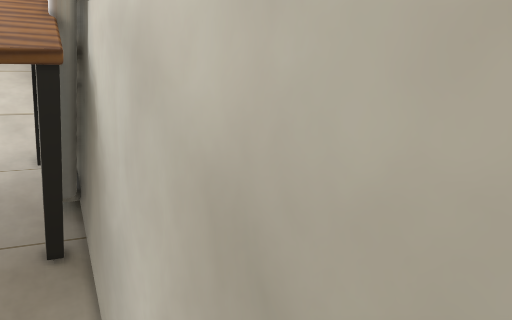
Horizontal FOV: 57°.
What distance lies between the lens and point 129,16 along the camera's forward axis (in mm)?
879

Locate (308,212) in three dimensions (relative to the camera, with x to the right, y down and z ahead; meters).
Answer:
(0.040, 0.040, 0.358)

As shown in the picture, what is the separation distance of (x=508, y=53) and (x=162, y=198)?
61.5cm

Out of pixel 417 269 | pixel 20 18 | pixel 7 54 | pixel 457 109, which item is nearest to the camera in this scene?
pixel 457 109

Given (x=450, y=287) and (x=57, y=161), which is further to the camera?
(x=57, y=161)

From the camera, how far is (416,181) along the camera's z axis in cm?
25.6

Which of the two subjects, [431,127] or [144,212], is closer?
[431,127]

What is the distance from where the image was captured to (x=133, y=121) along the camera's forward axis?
2.990 ft

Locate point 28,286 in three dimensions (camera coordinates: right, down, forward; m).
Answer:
(-0.788, 0.438, 1.646)

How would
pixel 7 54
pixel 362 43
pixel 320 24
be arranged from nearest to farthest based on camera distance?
pixel 362 43 → pixel 320 24 → pixel 7 54

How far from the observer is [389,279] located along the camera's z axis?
281mm

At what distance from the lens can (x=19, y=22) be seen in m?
1.35

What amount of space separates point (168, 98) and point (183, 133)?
0.08 meters

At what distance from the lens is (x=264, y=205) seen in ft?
1.39

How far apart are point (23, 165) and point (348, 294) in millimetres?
2107

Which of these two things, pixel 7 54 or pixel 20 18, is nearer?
pixel 7 54

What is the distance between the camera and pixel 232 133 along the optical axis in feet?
1.57

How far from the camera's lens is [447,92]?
23.3cm

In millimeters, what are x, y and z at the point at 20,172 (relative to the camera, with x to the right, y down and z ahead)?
(-1029, 55, 2078)

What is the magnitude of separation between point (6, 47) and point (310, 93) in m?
1.14

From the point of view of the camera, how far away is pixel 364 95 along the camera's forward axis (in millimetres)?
290

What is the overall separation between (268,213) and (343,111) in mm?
142

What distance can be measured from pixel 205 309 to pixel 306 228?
0.945ft
